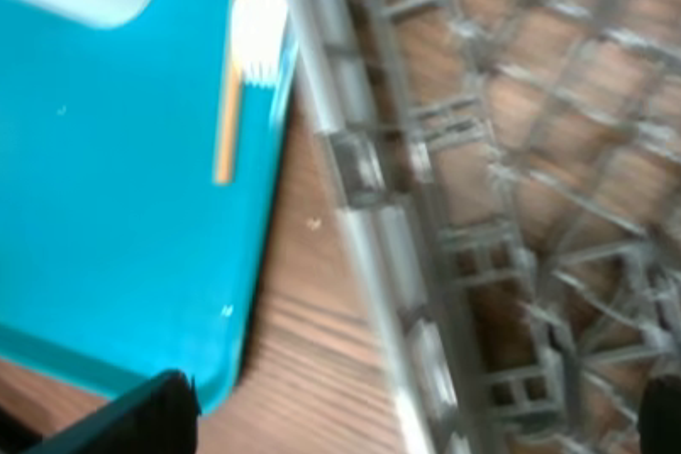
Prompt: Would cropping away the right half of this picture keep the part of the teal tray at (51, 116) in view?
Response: Yes.

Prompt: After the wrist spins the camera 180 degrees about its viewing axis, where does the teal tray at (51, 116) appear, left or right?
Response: Right.

